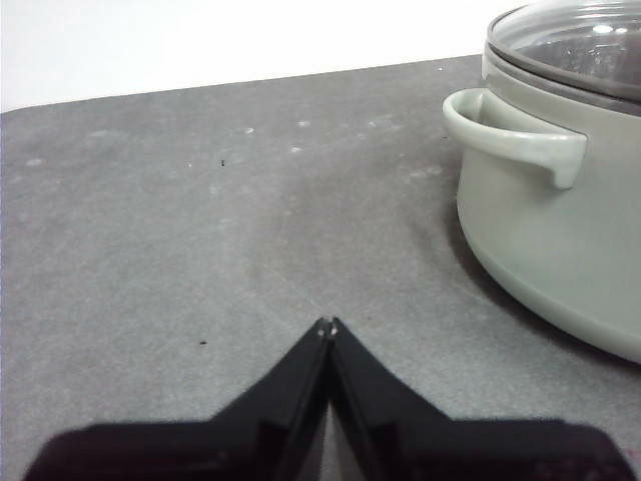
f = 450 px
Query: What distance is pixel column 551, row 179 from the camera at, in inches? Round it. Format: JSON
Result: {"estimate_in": 8}
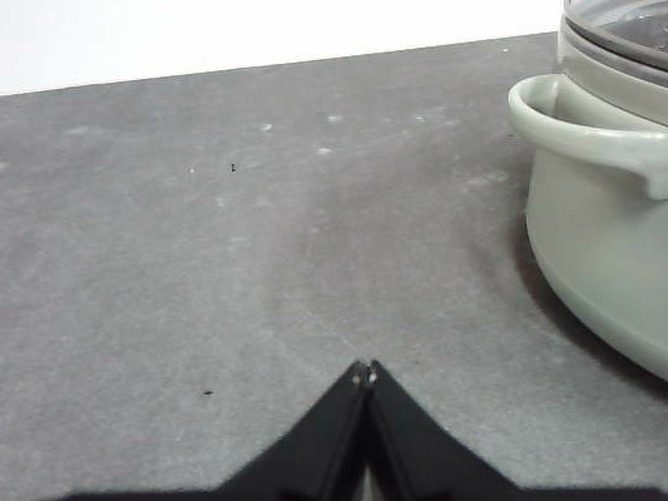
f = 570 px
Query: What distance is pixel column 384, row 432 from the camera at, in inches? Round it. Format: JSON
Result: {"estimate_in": 4}
